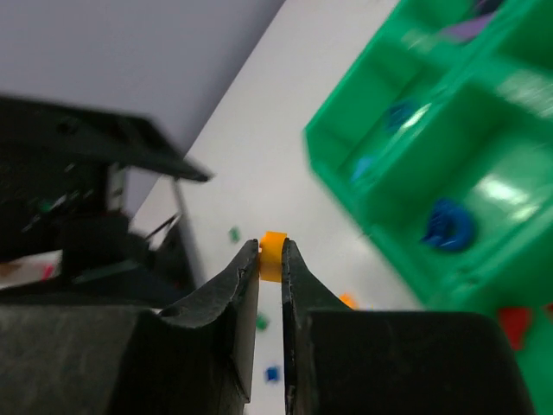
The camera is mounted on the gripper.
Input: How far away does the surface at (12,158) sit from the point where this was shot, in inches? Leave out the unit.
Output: 7.4
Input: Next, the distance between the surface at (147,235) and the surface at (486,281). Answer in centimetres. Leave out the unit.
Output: 77.0
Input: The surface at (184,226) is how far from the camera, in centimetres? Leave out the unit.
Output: 71.2
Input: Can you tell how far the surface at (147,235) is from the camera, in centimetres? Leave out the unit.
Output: 83.4
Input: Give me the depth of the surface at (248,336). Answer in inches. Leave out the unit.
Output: 4.2
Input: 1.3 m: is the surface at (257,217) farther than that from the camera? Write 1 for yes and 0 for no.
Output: 0
